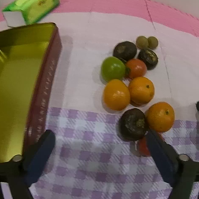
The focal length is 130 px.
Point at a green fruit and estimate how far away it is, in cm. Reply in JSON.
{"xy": [113, 69], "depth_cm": 17.3}
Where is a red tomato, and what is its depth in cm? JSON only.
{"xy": [136, 68], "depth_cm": 18.2}
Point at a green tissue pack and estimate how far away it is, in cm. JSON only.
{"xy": [34, 5], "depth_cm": 21.8}
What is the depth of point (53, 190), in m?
0.130
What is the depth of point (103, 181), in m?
0.141
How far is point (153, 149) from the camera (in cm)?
9.0
